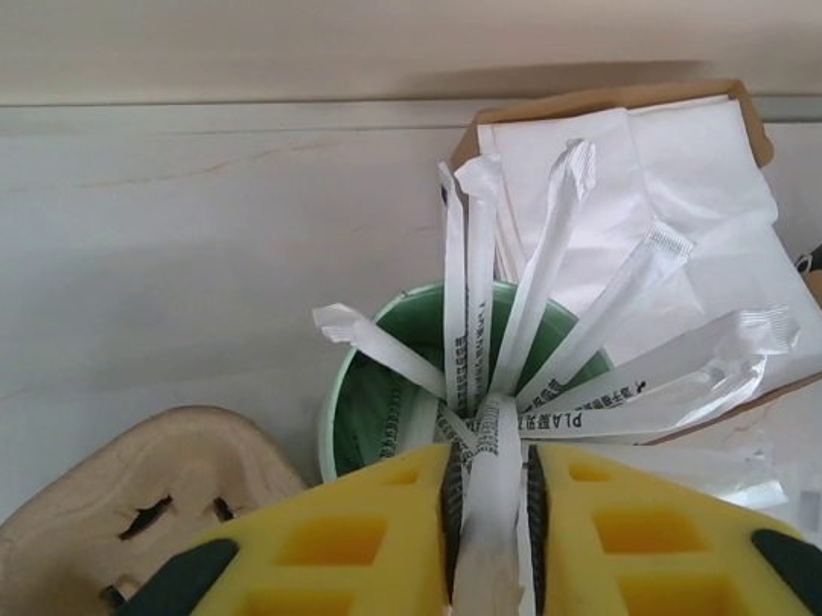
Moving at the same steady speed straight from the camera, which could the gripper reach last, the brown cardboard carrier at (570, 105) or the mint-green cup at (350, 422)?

The brown cardboard carrier.

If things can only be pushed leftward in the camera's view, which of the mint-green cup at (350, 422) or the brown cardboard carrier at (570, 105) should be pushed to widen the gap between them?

The mint-green cup.

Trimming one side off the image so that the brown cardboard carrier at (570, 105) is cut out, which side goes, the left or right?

Right.

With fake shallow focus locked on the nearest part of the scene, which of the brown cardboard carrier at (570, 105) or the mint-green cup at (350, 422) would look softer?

The brown cardboard carrier.

